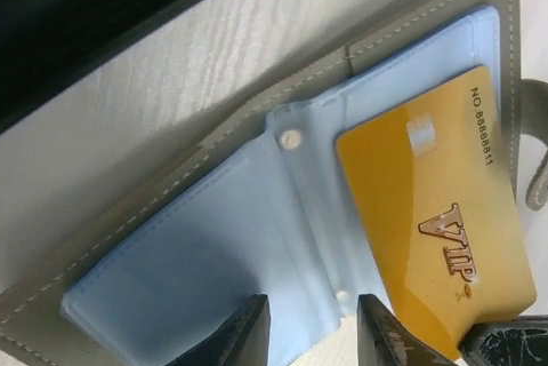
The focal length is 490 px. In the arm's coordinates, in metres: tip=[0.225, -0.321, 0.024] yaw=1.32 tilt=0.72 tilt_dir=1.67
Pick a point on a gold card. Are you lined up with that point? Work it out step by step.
Gold card: pixel (425, 154)
Going straight down, the gripper lands at: (293, 288)
Gap right in the image ≈ 0.039 m
Gap up in the image ≈ 0.039 m
Image right, in the arm's axes = (cos(yaw), sin(yaw)) = (cos(1.32), sin(1.32)) = (0.248, 0.969)
Image up, in the arm's axes = (-sin(yaw), cos(yaw)) = (-0.969, 0.248)
Move = gap right × image right + gap up × image up = 0.039 × (0.248, 0.969) + 0.039 × (-0.969, 0.248) = (-0.028, 0.047) m
New position = tip + move = (0.225, -0.321) + (-0.028, 0.047) = (0.197, -0.274) m
Length of the move = √((-0.028)² + 0.047²) = 0.055 m
Lined up (within 0.02 m)? 0.055 ≥ 0.02, so no
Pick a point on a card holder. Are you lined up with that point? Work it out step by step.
Card holder: pixel (257, 233)
Going straight down, the gripper lands at: (293, 288)
Gap right in the image ≈ -0.009 m
Gap up in the image ≈ 0.024 m
Image right, in the arm's axes = (cos(yaw), sin(yaw)) = (cos(1.32), sin(1.32)) = (0.248, 0.969)
Image up, in the arm's axes = (-sin(yaw), cos(yaw)) = (-0.969, 0.248)
Move = gap right × image right + gap up × image up = -0.009 × (0.248, 0.969) + 0.024 × (-0.969, 0.248) = (-0.025, -0.003) m
New position = tip + move = (0.225, -0.321) + (-0.025, -0.003) = (0.200, -0.324) m
Length of the move = √((-0.025)² + (-0.003)²) = 0.025 m
Lined up (within 0.02 m)? 0.025 ≥ 0.02, so no
